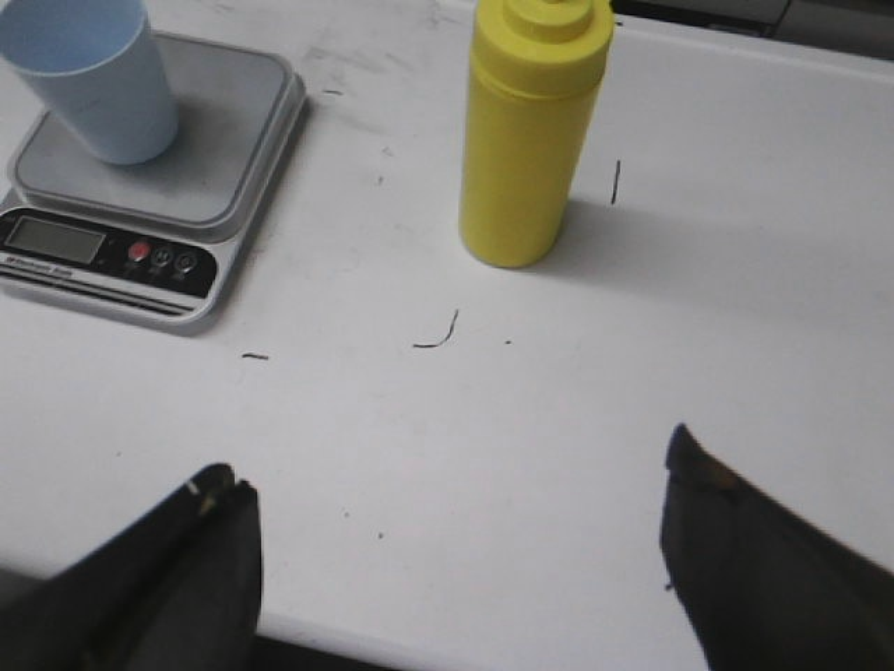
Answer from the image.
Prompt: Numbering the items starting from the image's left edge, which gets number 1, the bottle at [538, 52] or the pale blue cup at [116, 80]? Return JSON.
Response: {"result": "the pale blue cup"}

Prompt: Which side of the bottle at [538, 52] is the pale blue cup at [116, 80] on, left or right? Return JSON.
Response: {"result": "left"}

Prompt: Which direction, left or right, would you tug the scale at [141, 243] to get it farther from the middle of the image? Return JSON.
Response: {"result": "left"}

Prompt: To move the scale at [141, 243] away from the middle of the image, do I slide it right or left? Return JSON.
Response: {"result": "left"}

